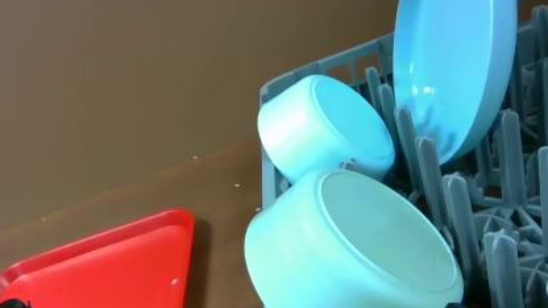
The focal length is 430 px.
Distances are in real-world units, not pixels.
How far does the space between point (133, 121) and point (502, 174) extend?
18.64 inches

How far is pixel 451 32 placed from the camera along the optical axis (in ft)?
1.21

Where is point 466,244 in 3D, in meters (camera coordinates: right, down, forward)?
(0.118, 0.056, 0.272)

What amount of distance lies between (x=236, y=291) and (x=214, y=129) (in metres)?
0.31

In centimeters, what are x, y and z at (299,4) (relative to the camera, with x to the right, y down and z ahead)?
(3.2, -19.2, 56.1)

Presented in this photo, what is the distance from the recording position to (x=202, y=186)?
55.8cm

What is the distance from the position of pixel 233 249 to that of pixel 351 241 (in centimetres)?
24.1

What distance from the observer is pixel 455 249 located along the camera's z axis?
0.29 m

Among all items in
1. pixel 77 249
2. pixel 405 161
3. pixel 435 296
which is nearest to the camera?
pixel 435 296

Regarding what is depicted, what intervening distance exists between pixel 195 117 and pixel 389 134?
0.33 meters

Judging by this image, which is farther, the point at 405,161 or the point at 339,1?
the point at 339,1

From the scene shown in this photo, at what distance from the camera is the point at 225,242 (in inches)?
17.10

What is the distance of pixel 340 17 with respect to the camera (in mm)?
572

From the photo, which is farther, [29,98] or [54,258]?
[29,98]

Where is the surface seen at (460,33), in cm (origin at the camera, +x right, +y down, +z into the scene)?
(14.6, -9.5, 35.4)

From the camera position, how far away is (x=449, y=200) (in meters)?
0.26

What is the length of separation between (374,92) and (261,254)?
0.27 m

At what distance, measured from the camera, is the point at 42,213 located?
66.5 centimetres

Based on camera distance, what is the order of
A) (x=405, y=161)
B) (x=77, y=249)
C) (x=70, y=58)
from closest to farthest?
1. (x=405, y=161)
2. (x=77, y=249)
3. (x=70, y=58)

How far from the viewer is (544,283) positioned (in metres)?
0.25

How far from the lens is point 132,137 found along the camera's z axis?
62.1 centimetres

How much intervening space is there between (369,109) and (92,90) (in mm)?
402

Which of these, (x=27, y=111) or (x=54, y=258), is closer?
(x=54, y=258)
